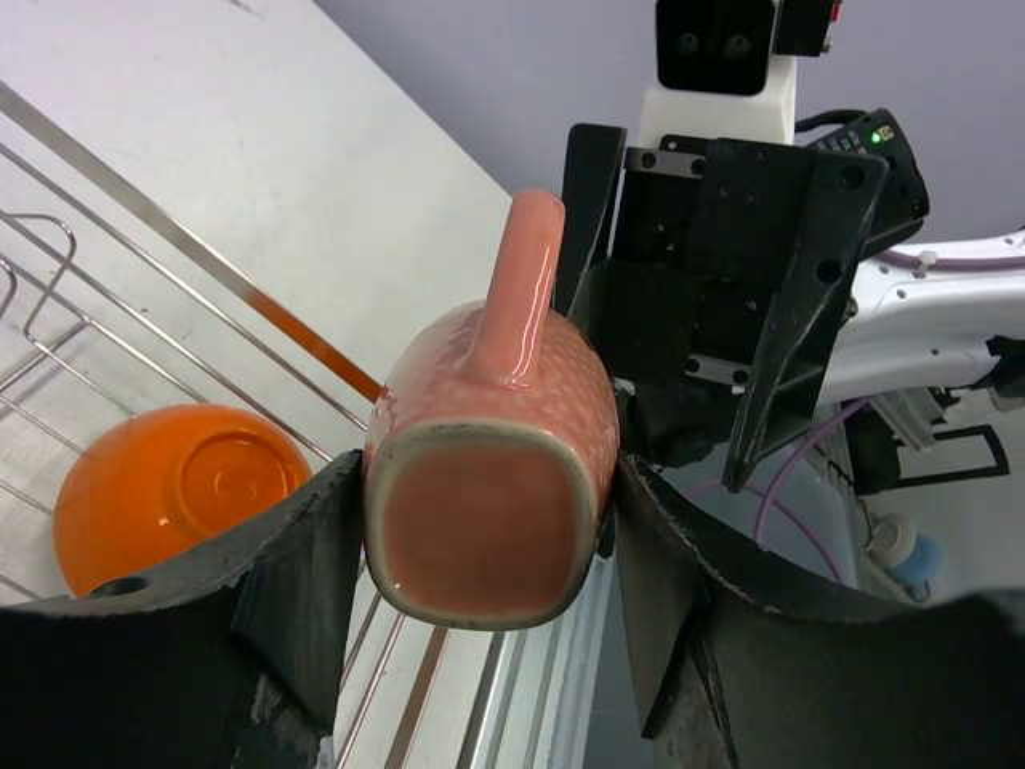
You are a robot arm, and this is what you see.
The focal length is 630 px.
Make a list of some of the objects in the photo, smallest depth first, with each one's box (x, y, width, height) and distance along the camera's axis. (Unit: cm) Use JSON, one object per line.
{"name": "orange bowl", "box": [54, 404, 257, 192], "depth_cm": 25.8}
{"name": "metal wire dish rack", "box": [0, 83, 612, 686], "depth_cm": 35.0}

